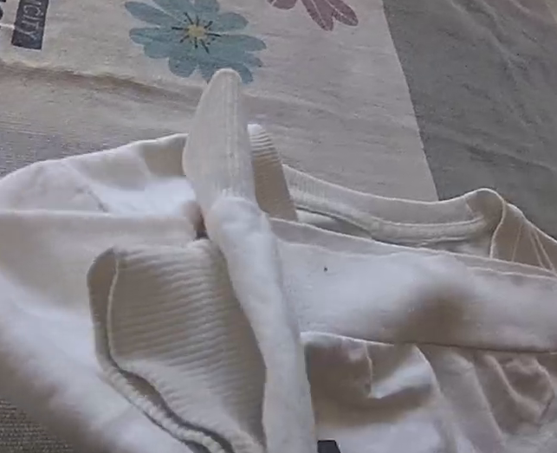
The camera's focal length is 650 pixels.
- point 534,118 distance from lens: 44.7 cm
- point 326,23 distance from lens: 36.5 cm
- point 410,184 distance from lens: 33.4 cm
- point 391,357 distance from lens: 24.9 cm
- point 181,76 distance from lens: 28.8 cm
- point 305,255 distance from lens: 25.6 cm
